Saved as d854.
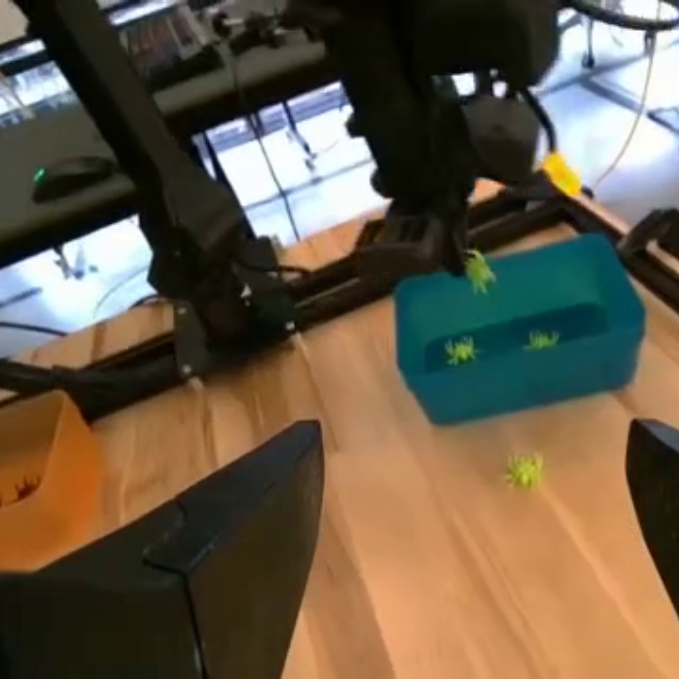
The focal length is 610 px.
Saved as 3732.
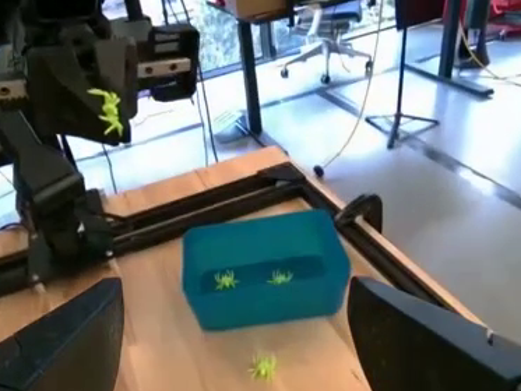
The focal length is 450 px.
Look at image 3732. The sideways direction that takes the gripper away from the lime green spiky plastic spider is right.
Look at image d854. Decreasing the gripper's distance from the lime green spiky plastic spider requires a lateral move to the right.
